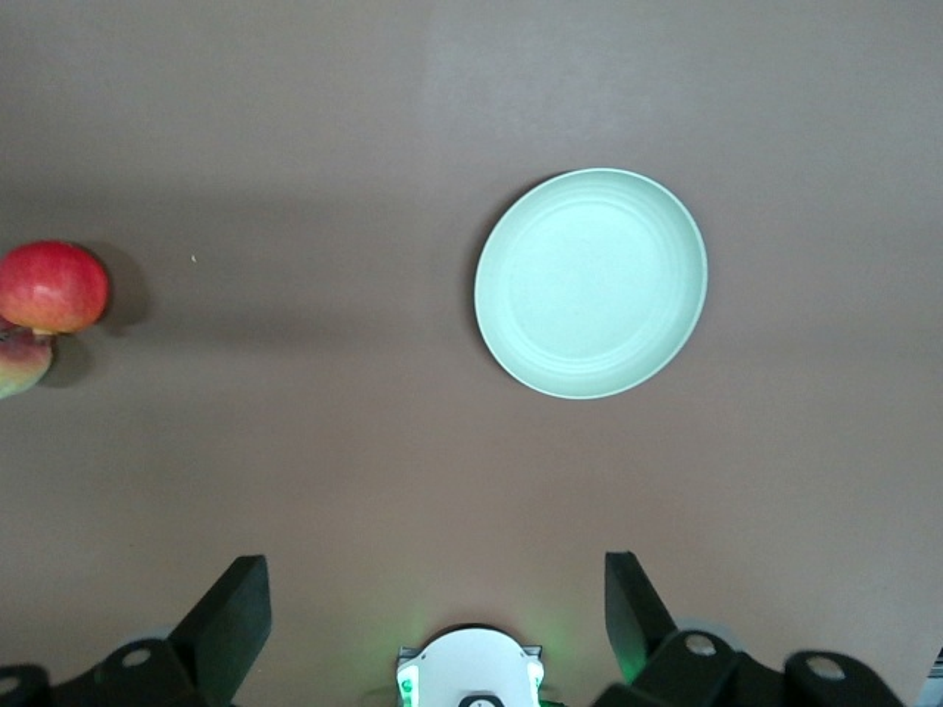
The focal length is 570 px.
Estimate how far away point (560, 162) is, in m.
0.526
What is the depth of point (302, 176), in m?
0.511
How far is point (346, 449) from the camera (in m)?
0.612
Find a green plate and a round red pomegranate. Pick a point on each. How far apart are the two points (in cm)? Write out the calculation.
Green plate: at (591, 279), depth ≈ 56.1 cm
Round red pomegranate: at (53, 283), depth ≈ 46.3 cm
Offset in the image plane ≈ 46.0 cm
Depth offset = 56.1 - 46.3 = 9.8 cm
Straight-line distance = √(offset in the image plane² + depth offset²) = √(46.0² + 9.8²) = 47.0 cm
